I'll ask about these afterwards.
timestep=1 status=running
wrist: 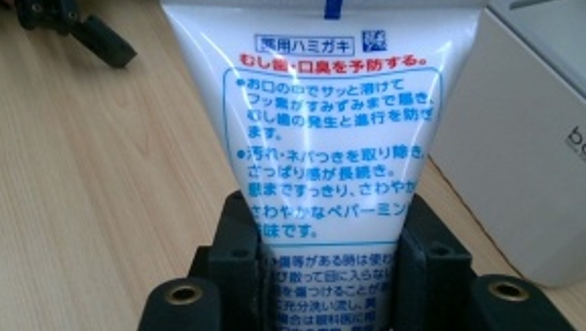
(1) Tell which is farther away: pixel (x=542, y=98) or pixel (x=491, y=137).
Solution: Pixel (x=491, y=137).
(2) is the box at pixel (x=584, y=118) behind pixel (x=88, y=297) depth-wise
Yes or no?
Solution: No.
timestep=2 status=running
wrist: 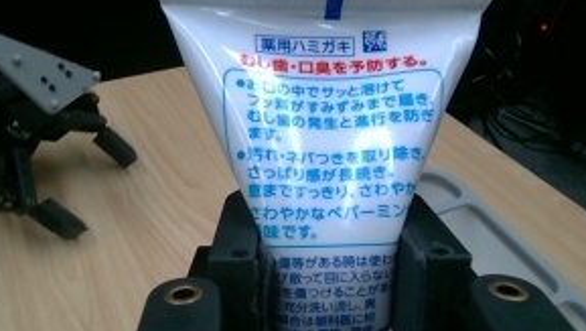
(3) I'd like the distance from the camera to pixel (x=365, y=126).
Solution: About 3.1 in.
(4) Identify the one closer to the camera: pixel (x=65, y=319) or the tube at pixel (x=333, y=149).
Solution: The tube at pixel (x=333, y=149).
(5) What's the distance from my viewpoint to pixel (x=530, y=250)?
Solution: About 10.1 in.
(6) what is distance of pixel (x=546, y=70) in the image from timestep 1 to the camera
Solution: About 7.4 in.
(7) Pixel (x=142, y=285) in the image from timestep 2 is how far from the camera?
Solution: About 13.1 in.
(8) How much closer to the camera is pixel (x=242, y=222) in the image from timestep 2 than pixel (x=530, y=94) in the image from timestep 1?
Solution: 4.6 in.
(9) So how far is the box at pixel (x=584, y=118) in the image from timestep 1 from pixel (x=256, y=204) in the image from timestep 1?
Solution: About 6.3 in.
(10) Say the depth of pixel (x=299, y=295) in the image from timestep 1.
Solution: About 3.1 in.
